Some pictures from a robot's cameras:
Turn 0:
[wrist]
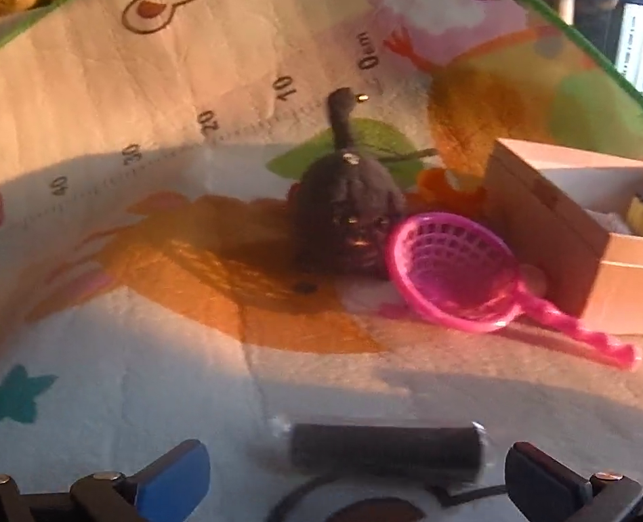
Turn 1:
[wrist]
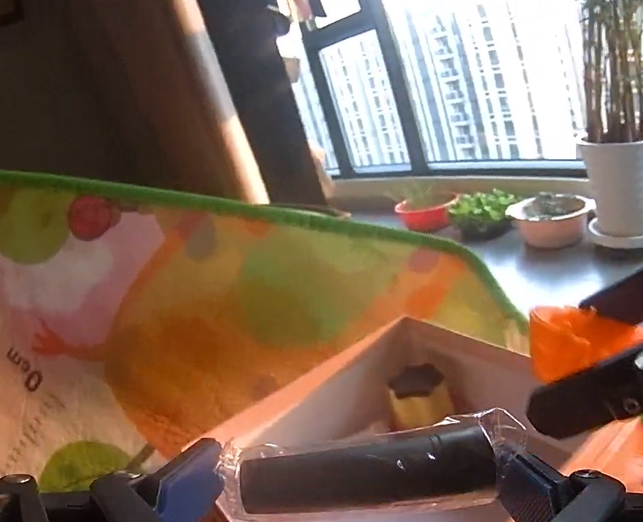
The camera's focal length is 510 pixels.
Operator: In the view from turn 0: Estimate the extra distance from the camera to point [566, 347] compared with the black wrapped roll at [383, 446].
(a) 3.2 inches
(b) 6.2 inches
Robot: a
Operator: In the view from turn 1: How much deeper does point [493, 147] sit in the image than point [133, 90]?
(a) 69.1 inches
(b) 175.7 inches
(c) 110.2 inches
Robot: a
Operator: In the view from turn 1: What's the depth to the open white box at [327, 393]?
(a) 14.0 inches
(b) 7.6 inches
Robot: a
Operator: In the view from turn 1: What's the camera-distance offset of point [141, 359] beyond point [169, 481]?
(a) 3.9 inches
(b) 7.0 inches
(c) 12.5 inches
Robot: c
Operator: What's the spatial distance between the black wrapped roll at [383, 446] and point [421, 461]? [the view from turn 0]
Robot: 0.6 inches
